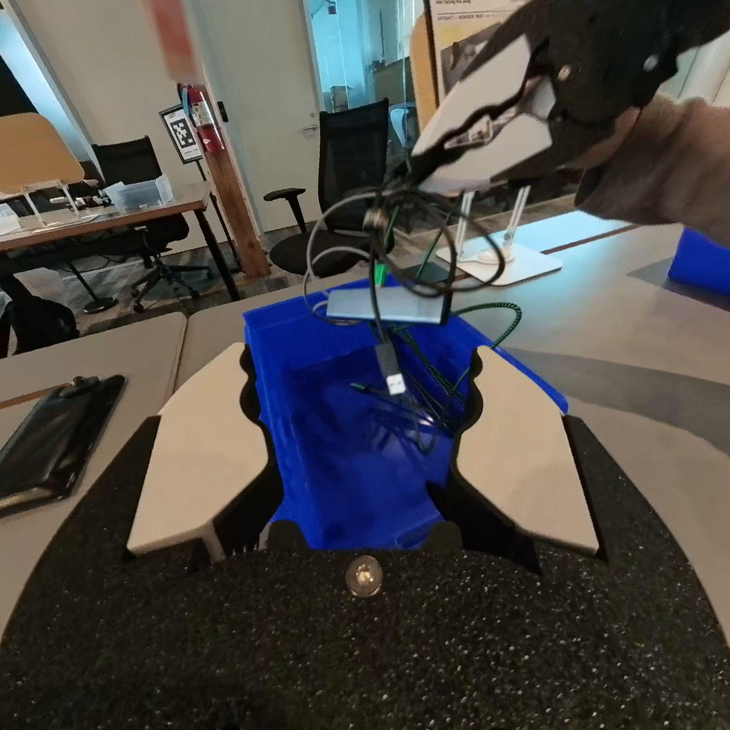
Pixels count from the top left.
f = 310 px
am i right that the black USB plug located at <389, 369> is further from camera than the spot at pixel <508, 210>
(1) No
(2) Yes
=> (1) No
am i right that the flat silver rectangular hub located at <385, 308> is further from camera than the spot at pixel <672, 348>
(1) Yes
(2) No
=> (2) No
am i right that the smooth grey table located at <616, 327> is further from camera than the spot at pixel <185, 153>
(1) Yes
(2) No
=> (2) No
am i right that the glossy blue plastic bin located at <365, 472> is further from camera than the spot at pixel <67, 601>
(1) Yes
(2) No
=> (1) Yes
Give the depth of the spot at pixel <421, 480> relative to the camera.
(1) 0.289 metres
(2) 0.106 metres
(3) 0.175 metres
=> (1) 0.289 metres
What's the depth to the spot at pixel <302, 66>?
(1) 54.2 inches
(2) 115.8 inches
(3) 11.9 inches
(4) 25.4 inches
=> (2) 115.8 inches
